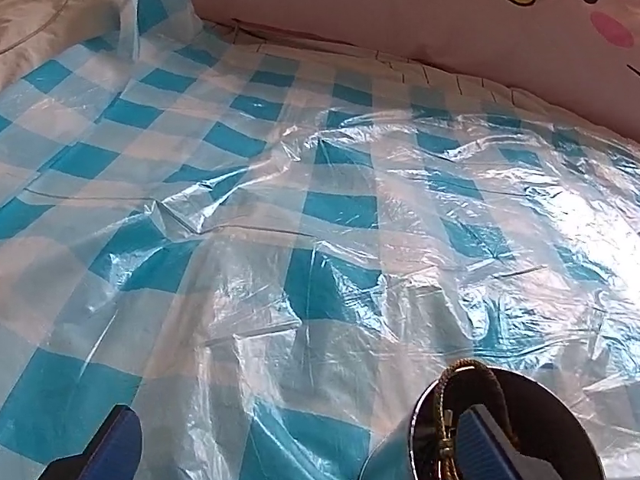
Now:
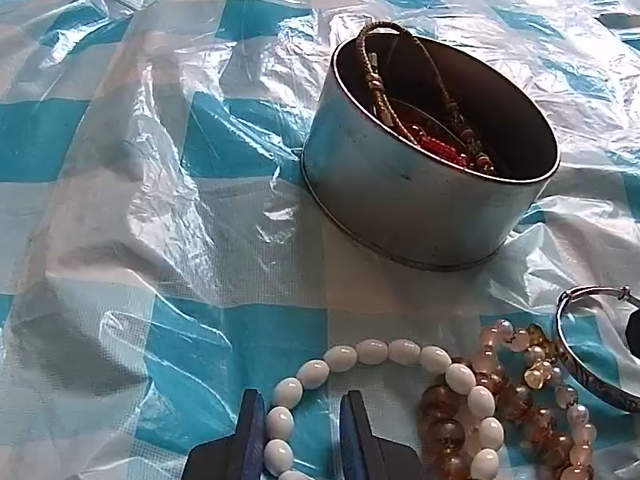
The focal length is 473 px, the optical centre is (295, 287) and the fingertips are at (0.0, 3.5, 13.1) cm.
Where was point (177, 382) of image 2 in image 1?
out of view
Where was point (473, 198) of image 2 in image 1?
out of view
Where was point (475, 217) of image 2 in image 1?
out of view
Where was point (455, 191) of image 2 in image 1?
out of view
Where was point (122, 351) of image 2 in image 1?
out of view
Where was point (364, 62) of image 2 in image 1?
[438, 421]
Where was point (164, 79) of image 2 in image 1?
[223, 378]
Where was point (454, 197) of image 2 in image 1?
out of view
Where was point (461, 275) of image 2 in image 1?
out of view
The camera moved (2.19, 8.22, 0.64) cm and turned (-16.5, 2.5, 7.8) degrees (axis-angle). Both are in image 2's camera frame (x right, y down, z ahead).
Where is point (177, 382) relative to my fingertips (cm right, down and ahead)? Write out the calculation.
Same point in image 1: out of view, so can't triangulate
Depth: about 11.8 cm
Right of the camera: about -3.1 cm
Down from the camera: about 2.5 cm
Offset = (right, down, depth) - fingertips = (-3.1, 2.5, 11.8) - (0.0, 3.5, 13.1) = (-3.1, -1.0, -1.3) cm
Would closing now pinch that exact spot? maybe
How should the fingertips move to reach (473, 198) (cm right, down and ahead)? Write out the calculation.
Same point in image 1: out of view, so can't triangulate
Depth: about 14.5 cm
Right of the camera: about 5.8 cm
Down from the camera: about -2.9 cm
Offset = (right, down, depth) - fingertips = (5.8, -2.9, 14.5) - (0.0, 3.5, 13.1) = (5.8, -6.4, 1.4) cm
Would closing now pinch that exact spot? no
